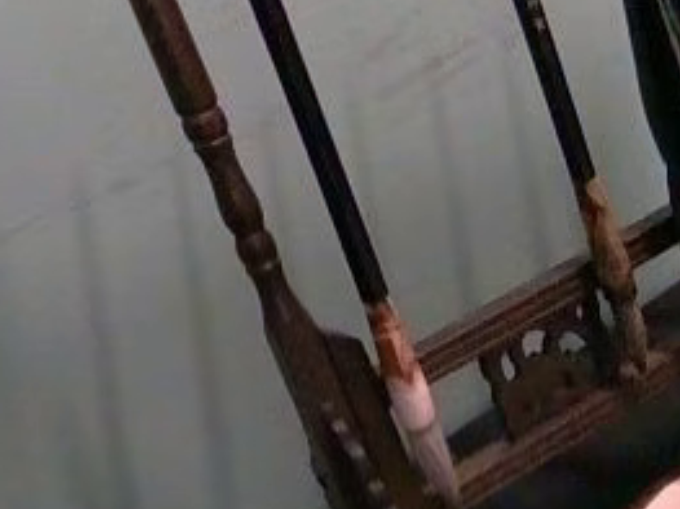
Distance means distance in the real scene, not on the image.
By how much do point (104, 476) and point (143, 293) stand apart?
74 millimetres

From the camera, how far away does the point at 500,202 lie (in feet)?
1.496

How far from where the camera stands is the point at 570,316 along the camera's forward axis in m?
0.298

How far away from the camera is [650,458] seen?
0.995ft

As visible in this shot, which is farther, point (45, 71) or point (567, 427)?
point (45, 71)

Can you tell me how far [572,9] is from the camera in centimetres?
46.1

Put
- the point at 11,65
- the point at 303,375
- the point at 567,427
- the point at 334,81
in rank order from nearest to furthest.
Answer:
the point at 303,375
the point at 567,427
the point at 11,65
the point at 334,81

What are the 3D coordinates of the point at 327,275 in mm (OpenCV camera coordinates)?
(-6, 8, 422)

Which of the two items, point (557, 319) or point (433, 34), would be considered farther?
point (433, 34)

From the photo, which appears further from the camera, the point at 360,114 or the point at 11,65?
the point at 360,114

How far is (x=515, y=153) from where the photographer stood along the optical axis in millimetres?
457

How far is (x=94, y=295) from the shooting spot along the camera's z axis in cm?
39.0

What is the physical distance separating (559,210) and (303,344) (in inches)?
9.96

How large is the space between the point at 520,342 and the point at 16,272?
0.191 meters

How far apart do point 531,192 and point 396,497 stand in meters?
0.232

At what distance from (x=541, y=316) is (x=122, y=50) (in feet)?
0.618

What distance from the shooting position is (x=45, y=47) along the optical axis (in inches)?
14.48

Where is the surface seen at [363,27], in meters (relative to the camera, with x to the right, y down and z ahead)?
(0.009, -0.094, 0.422)

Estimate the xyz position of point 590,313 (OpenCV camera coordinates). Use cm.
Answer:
(6.8, 1.6, 29.9)

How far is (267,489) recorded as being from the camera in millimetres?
424

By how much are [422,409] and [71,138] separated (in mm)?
187

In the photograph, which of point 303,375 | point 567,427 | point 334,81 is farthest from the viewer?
point 334,81

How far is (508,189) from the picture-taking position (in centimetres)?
45.7
